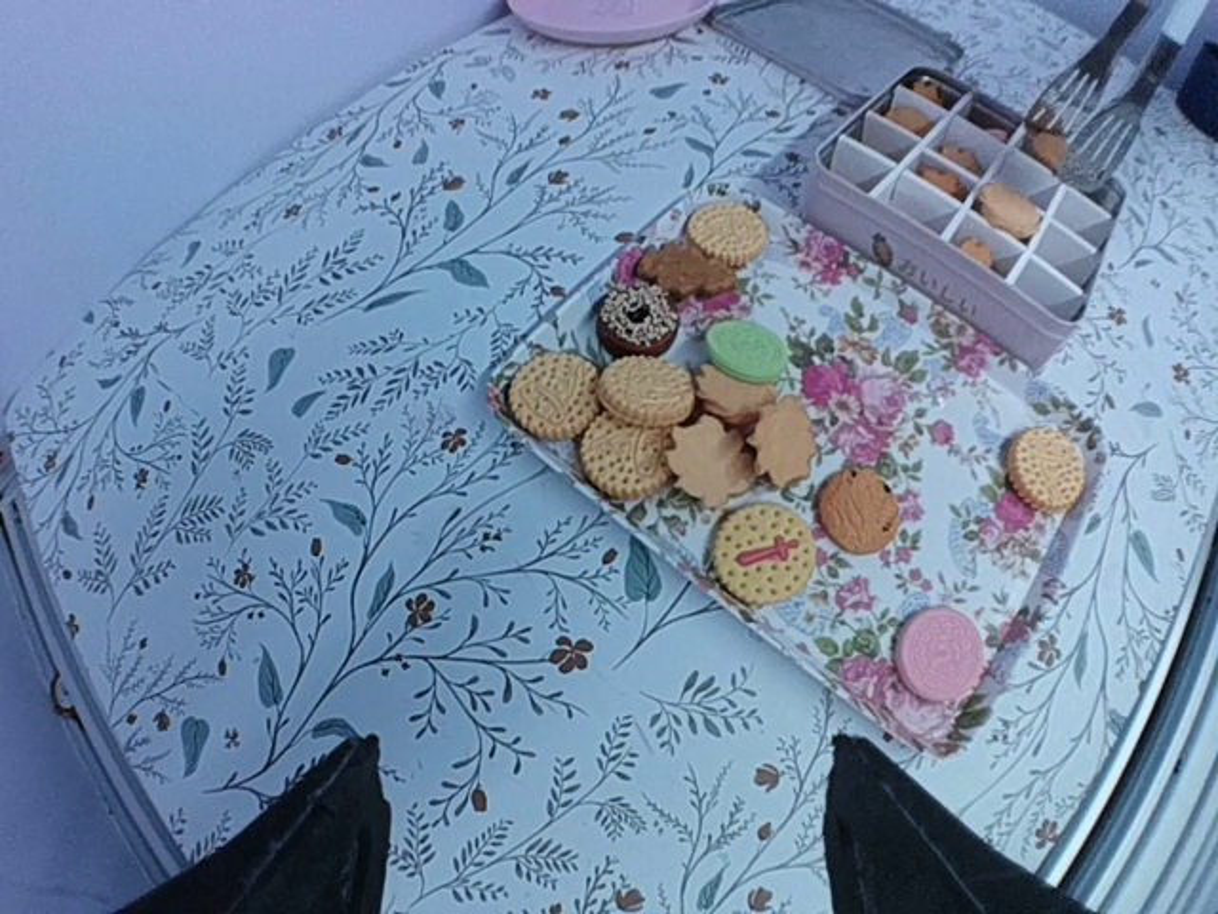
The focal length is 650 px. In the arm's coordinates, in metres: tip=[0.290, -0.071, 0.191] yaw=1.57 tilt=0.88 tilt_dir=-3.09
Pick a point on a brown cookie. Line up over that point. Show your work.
Brown cookie: pixel (857, 505)
Spot straight below the gripper: (632, 749)
Gap right in the image ≈ 0.110 m
Gap up in the image ≈ 0.107 m
Image right, in the arm's axes = (cos(yaw), sin(yaw)) = (cos(1.57), sin(1.57)) = (0.001, 1.000)
Image up, in the arm's axes = (-sin(yaw), cos(yaw)) = (-1.000, 0.001)
Move = gap right × image right + gap up × image up = 0.110 × (0.001, 1.000) + 0.107 × (-1.000, 0.001) = (-0.107, 0.110) m
Target = tip + move = (0.290, -0.071) + (-0.107, 0.110) = (0.183, 0.039) m
Length of the move = √((-0.107)² + 0.110²) = 0.153 m
Lined up before the move (within 0.02 m)? 0.153 ≥ 0.02, so no
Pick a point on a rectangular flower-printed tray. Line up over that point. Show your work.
Rectangular flower-printed tray: pixel (910, 398)
Spot straight below the gripper: (632, 749)
Gap right in the image ≈ 0.153 m
Gap up in the image ≈ 0.168 m
Image right, in the arm's axes = (cos(yaw), sin(yaw)) = (cos(1.57), sin(1.57)) = (0.001, 1.000)
Image up, in the arm's axes = (-sin(yaw), cos(yaw)) = (-1.000, 0.001)
Move = gap right × image right + gap up × image up = 0.153 × (0.001, 1.000) + 0.168 × (-1.000, 0.001) = (-0.168, 0.153) m
Target = tip + move = (0.290, -0.071) + (-0.168, 0.153) = (0.122, 0.082) m
Length of the move = √((-0.168)² + 0.153²) = 0.227 m
Lined up before the move (within 0.02 m)? 0.227 ≥ 0.02, so no
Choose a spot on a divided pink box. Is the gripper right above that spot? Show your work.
Divided pink box: pixel (868, 198)
Spot straight below the gripper: (632, 749)
Gap right in the image ≈ 0.137 m
Gap up in the image ≈ 0.266 m
Image right, in the arm's axes = (cos(yaw), sin(yaw)) = (cos(1.57), sin(1.57)) = (0.001, 1.000)
Image up, in the arm's axes = (-sin(yaw), cos(yaw)) = (-1.000, 0.001)
Move = gap right × image right + gap up × image up = 0.137 × (0.001, 1.000) + 0.266 × (-1.000, 0.001) = (-0.266, 0.137) m
Target = tip + move = (0.290, -0.071) + (-0.266, 0.137) = (0.024, 0.066) m
Length of the move = √((-0.266)² + 0.137²) = 0.299 m
Lined up (within 0.02 m)? 0.299 ≥ 0.02, so no
